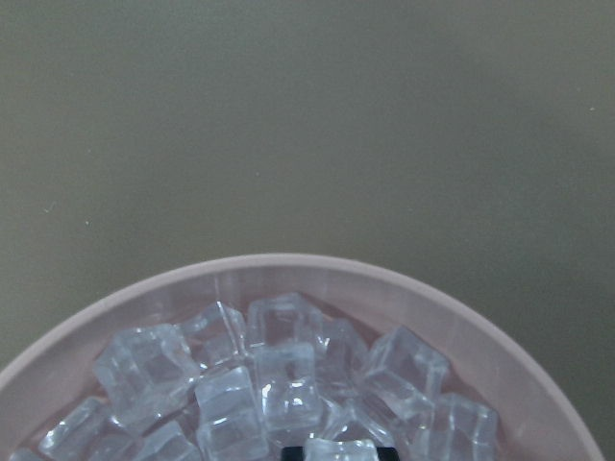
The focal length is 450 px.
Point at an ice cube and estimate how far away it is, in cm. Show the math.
Position in the image: (406, 370)
Edge pixels: (371, 349), (434, 396)
Size in pixels = sqrt((434 - 371)^2 + (396 - 349)^2) = 79 px
Actual size ≈ 2.8 cm
Distance = focal length * actual size / size in pixels = 450 * 2.8 / 79 = 15.9 cm
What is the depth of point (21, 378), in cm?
12.1
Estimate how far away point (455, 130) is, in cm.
24.6
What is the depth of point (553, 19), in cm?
26.1
